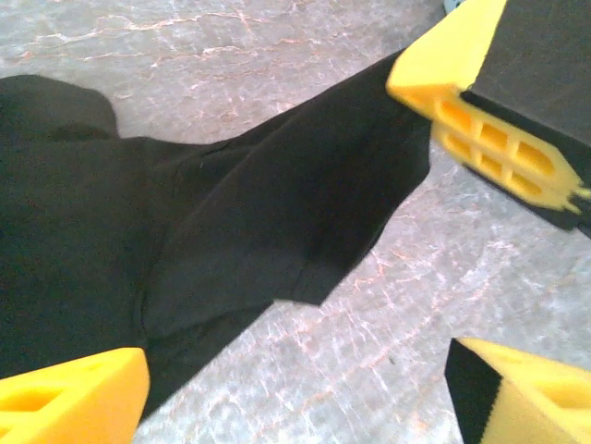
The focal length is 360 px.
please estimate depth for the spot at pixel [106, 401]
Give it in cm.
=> ~7.6 cm
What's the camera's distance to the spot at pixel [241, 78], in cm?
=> ~35.3 cm
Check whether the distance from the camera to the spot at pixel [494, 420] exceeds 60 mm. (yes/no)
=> Yes
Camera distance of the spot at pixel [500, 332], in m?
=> ~0.383 m
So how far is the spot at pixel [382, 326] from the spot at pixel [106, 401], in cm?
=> ~29.4 cm
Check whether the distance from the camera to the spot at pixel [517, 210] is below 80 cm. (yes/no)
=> Yes
